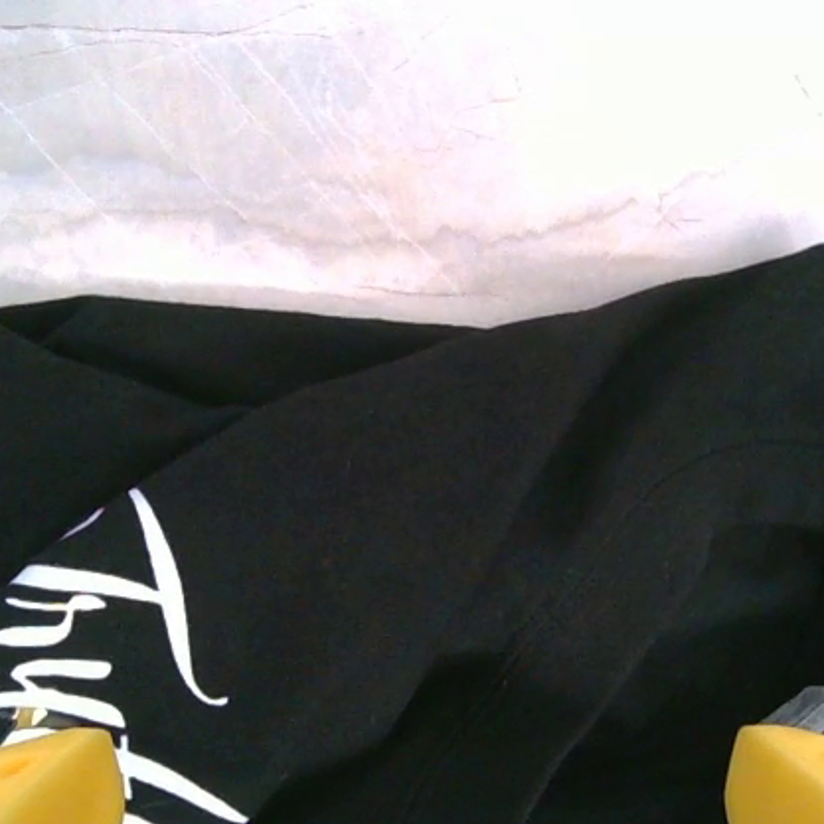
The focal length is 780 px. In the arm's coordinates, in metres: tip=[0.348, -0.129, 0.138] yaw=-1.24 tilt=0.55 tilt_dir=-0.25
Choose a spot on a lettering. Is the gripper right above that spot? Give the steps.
Lettering: at (80, 668)
Going straight down, the gripper lands at: (301, 639)
Gap right in the image ≈ -0.045 m
Gap up in the image ≈ -0.004 m
Image right, in the arm's axes = (cos(yaw), sin(yaw)) = (cos(-1.24), sin(-1.24)) = (0.325, -0.946)
Image up, in the arm's axes = (-sin(yaw), cos(yaw)) = (0.946, 0.325)
Move = gap right × image right + gap up × image up = -0.045 × (0.325, -0.946) + (-0.004) × (0.946, 0.325) = (-0.018, 0.041) m
Goal = tip + move = (0.348, -0.129) + (-0.018, 0.041) = (0.330, -0.088) m
Length of the move = √((-0.018)² + 0.041²) = 0.045 m
Lined up (within 0.02 m)? 0.045 ≥ 0.02, so no
